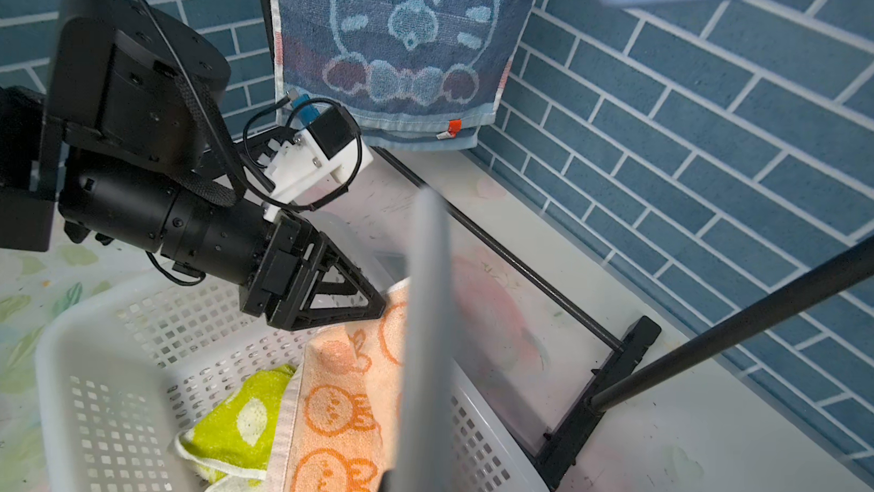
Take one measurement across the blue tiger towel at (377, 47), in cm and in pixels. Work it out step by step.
True span: about 23.3 cm
Opposite edges: (274, 47), (515, 47)
Span in the image = 515 - 274 = 241 px
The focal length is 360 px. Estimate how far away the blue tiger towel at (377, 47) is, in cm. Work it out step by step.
Depth = focal length * true span / span in the image = 360 * 23.3 / 241 = 34.8 cm
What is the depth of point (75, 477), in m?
0.234
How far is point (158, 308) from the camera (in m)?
0.329
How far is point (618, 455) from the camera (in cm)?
38.6
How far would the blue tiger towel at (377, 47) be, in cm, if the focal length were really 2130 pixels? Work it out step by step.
Depth = focal length * true span / span in the image = 2130 * 23.3 / 241 = 205.9 cm
